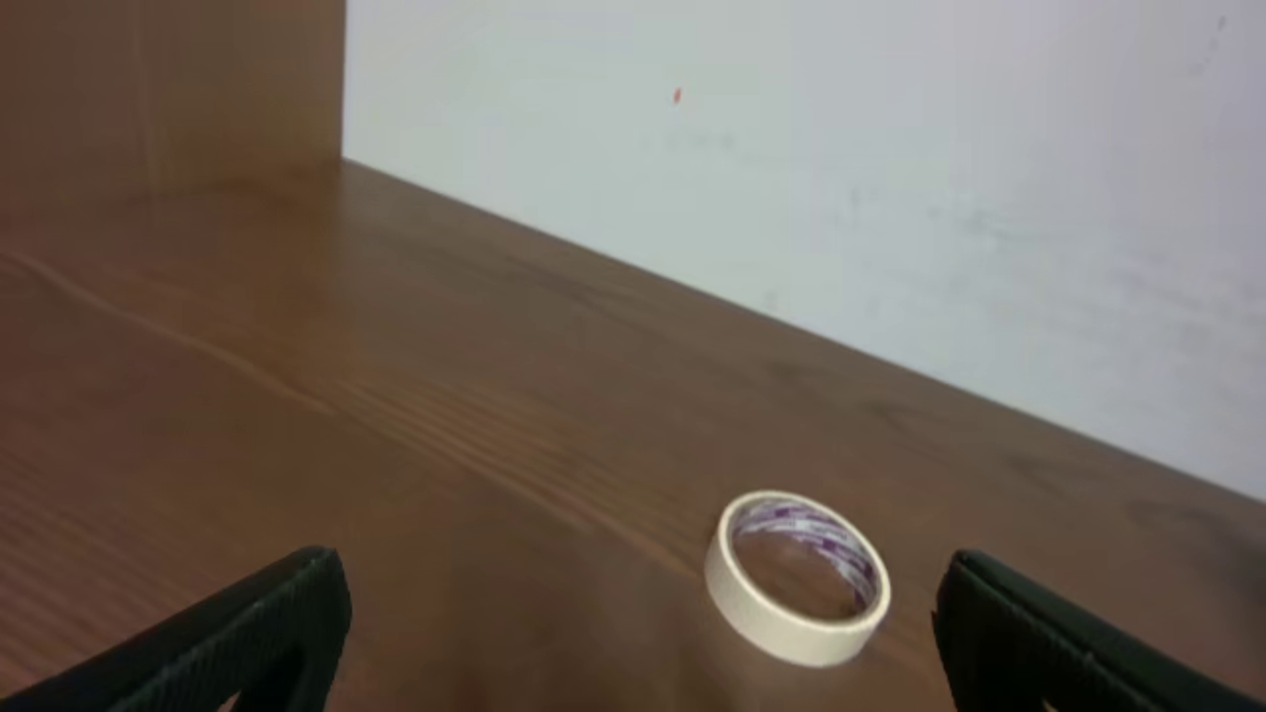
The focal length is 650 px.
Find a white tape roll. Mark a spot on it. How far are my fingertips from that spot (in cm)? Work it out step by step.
Where the fingertips would meet: at (631, 584), depth ≈ 9.5 cm
White tape roll: at (812, 641), depth ≈ 29.1 cm
Forward = object depth - fingertip depth = 29.1 - 9.5 = 19.6 cm
Right of the fingertips ≈ 8.0 cm
Down from the fingertips ≈ 9.6 cm
Straight-line distance = √(forward² + right² + down²) = √(19.6² + 8.0² + 9.6²) = 23.2 cm
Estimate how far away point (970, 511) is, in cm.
43.6
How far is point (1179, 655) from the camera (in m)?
0.37
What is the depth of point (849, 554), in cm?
34.8
